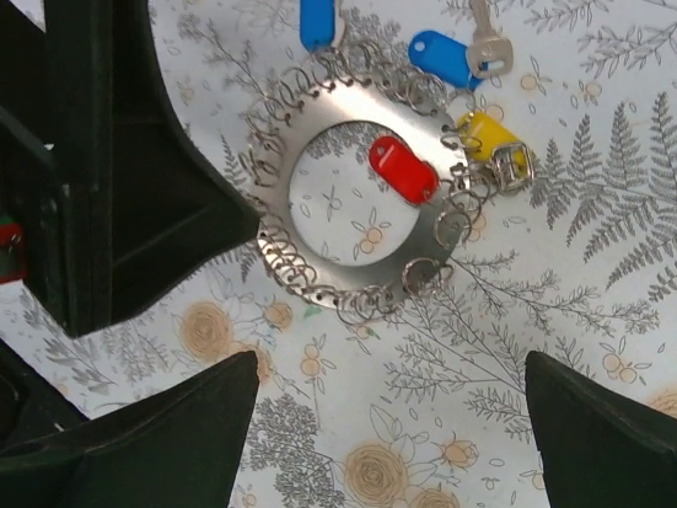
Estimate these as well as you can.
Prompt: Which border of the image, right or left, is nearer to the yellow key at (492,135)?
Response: right

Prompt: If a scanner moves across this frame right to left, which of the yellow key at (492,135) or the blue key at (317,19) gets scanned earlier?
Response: the yellow key

